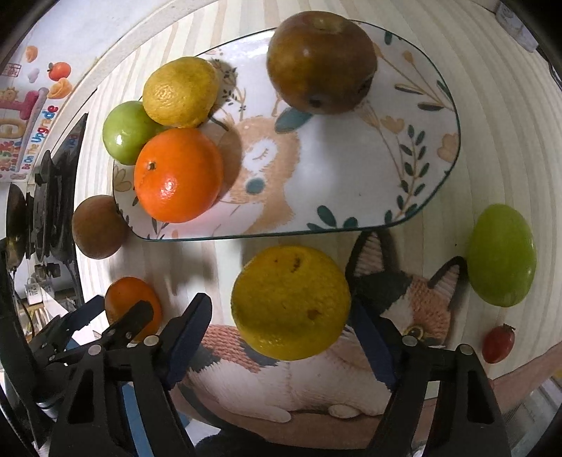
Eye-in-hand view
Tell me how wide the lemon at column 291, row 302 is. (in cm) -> Approximately 5.8 cm.
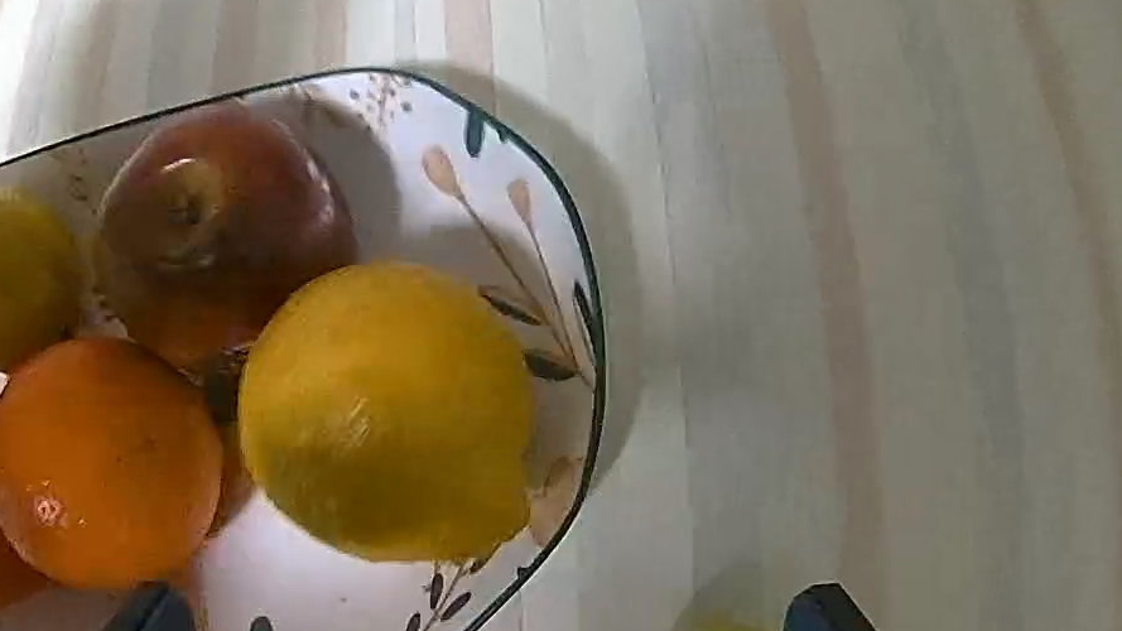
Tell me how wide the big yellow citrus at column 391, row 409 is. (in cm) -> Approximately 6.0 cm.
